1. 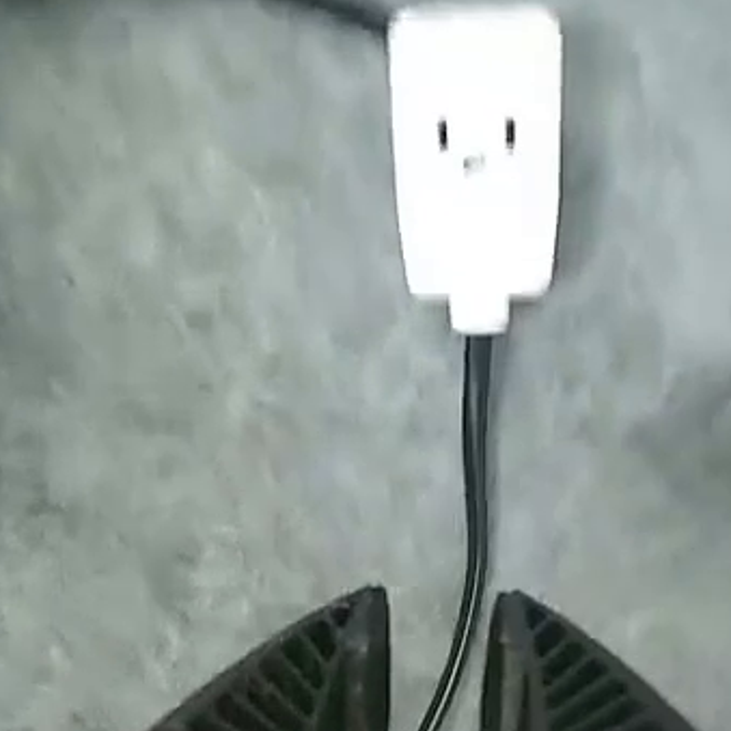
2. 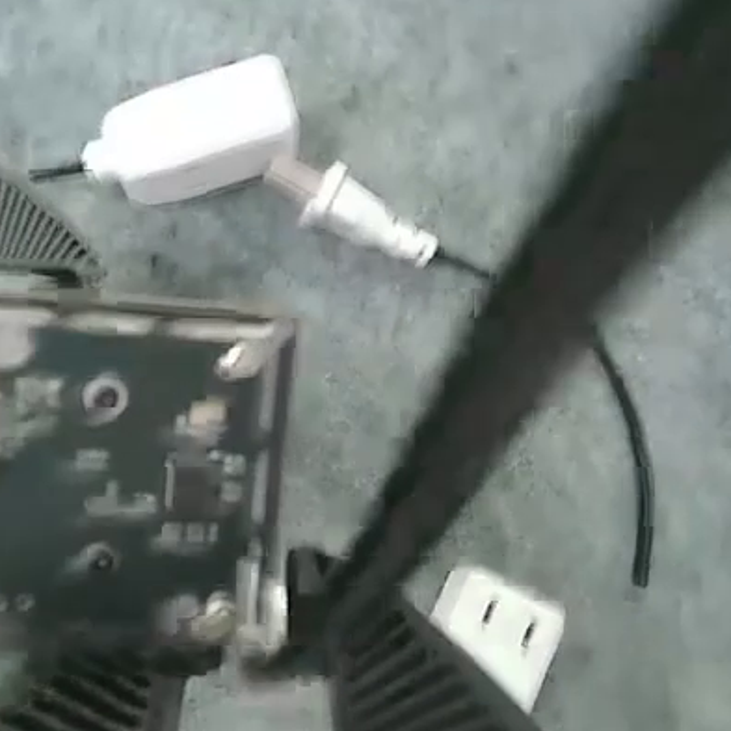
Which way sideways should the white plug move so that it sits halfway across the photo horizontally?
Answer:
right
